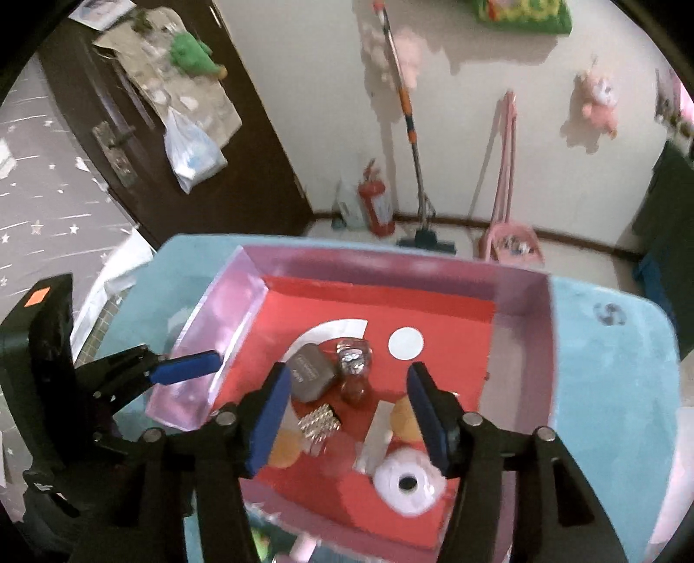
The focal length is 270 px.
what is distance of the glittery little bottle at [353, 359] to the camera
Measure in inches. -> About 8.4 in.
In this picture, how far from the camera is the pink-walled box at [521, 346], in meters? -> 0.198 m from the camera.
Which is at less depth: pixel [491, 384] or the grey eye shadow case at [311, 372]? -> Pixel [491, 384], I think.
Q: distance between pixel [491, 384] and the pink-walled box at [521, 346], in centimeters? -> Roughly 4.5 cm.
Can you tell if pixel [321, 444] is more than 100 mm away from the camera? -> yes
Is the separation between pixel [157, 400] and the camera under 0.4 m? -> yes
